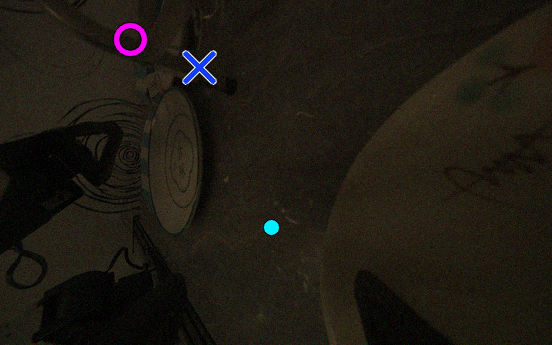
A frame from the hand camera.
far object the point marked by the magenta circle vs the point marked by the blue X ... the point marked by the blue X
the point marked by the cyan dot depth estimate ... 16.2 centimeters
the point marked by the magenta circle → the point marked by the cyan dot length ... 17.3 centimeters
